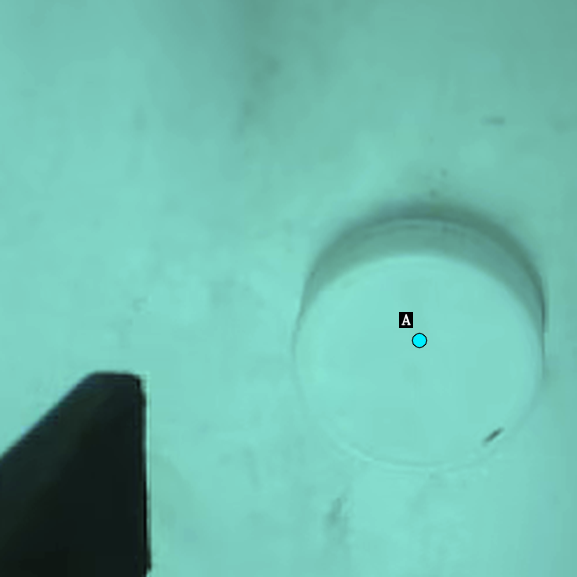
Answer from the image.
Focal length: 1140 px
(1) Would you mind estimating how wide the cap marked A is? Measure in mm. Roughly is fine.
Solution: 37
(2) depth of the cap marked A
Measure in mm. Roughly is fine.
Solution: 172
